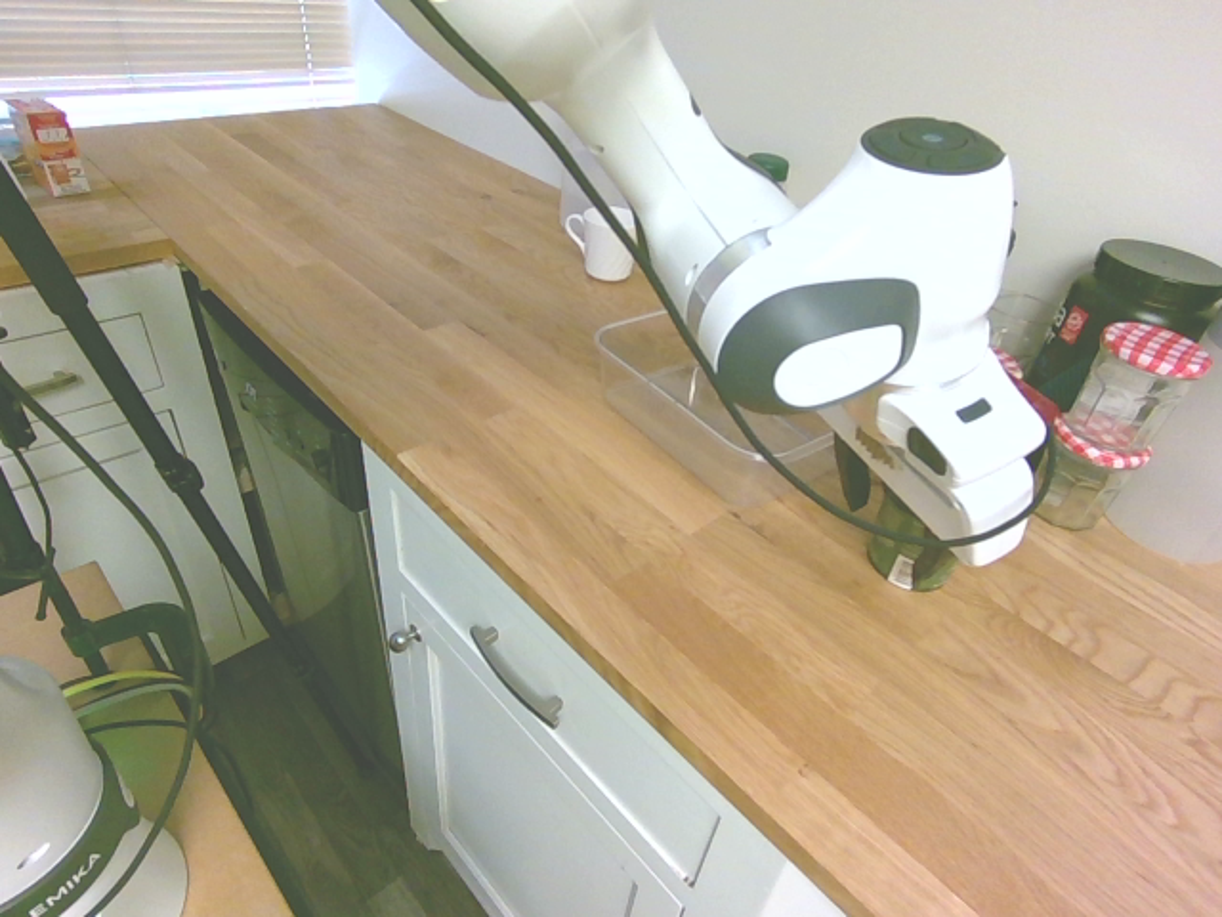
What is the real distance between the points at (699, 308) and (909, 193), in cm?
11.6
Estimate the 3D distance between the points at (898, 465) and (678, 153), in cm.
25.5
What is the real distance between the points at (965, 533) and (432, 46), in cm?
39.8
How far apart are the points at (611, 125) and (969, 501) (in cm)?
29.4
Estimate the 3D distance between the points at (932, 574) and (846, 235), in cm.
31.1
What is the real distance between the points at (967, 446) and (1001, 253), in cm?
10.8
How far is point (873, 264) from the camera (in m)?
0.368
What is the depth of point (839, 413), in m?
0.564
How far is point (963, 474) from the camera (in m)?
0.422
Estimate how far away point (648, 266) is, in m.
0.487
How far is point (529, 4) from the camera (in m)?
0.239
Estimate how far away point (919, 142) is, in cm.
36.3
